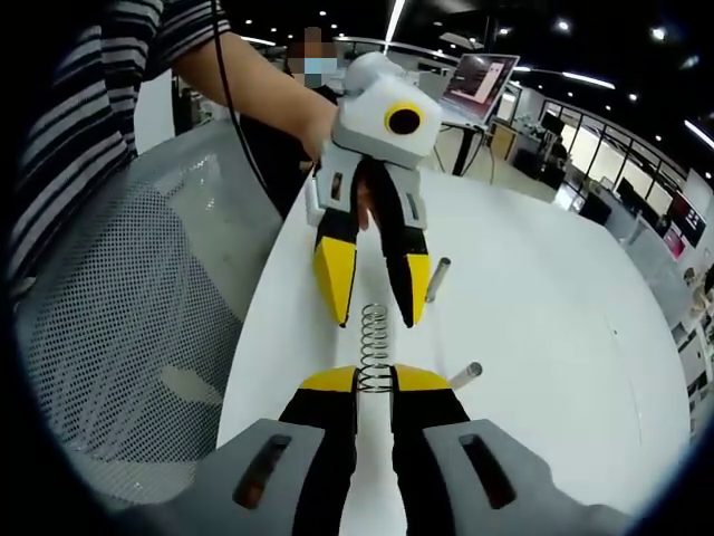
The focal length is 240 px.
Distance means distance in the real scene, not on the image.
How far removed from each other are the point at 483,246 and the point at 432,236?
92 millimetres

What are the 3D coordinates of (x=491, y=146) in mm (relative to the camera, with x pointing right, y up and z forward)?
(2652, 2521, 4080)

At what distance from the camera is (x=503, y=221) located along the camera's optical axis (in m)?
0.434

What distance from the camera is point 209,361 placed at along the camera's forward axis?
0.183m

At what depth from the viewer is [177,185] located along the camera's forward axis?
173mm

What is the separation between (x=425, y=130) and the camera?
14.5 cm

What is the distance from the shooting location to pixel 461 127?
0.495m

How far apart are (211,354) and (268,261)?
130 millimetres

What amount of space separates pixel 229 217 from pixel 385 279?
0.662 feet

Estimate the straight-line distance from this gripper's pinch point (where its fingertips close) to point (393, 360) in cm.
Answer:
8.3

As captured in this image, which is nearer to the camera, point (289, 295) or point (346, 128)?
point (346, 128)

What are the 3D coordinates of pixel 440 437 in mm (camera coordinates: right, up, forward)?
(20, -47, 50)

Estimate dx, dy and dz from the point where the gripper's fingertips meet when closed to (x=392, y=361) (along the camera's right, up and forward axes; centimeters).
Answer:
(1.9, -2.5, 7.5)

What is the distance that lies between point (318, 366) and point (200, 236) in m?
0.180

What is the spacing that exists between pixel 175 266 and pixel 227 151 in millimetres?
152

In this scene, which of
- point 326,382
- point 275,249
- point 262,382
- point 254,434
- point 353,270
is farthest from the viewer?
point 275,249

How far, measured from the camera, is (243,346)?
18.9cm

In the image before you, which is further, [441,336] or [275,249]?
[275,249]

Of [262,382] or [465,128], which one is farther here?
[465,128]

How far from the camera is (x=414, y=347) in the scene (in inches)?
8.42

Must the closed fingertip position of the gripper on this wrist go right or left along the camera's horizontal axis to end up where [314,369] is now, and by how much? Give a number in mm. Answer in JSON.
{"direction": "left", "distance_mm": 49}

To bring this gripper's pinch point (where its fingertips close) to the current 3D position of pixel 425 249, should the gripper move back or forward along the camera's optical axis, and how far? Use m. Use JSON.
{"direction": "forward", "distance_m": 0.038}

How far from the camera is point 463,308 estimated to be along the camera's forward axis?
10.06 inches

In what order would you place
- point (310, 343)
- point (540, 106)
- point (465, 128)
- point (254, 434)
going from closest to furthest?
point (254, 434)
point (310, 343)
point (465, 128)
point (540, 106)

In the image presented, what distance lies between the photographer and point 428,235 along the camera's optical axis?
0.352 metres

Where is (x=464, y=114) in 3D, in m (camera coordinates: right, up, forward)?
(0.288, 0.445, 0.552)

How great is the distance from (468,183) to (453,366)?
0.501 m
